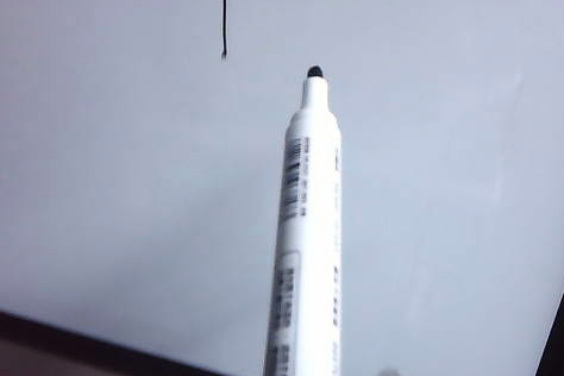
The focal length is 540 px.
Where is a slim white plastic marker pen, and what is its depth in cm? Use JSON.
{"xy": [301, 370], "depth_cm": 9.7}
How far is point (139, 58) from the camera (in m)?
0.468
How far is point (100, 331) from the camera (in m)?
0.594
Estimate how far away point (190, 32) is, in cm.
44.9
